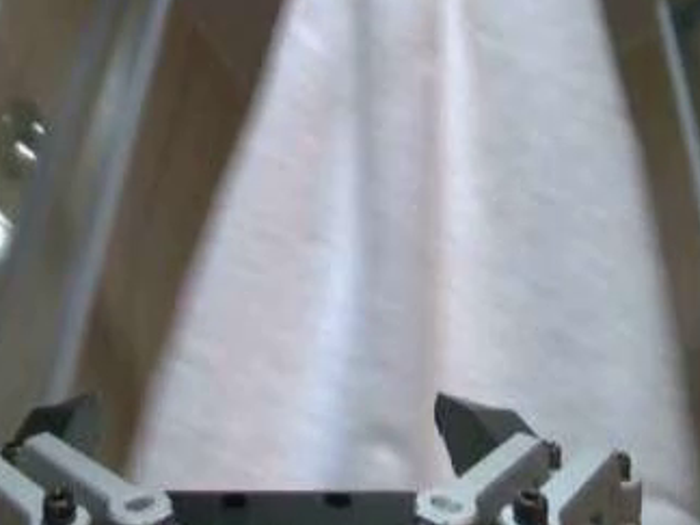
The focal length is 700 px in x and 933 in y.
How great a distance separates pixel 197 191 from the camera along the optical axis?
1.291 metres

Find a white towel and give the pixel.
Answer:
(443, 173)

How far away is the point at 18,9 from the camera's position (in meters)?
0.953

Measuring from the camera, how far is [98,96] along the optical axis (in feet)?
1.955

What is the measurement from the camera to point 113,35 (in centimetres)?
62.8

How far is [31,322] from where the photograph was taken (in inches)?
19.01

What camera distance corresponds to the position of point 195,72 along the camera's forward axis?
4.415 feet

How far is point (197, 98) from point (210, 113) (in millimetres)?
37

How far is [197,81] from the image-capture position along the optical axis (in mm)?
1349

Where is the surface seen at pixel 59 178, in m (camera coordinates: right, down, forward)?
(-0.241, -0.052, 0.555)

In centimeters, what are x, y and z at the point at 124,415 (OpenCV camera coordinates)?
(-34.3, 17.5, 104.8)

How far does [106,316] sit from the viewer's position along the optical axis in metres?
1.056
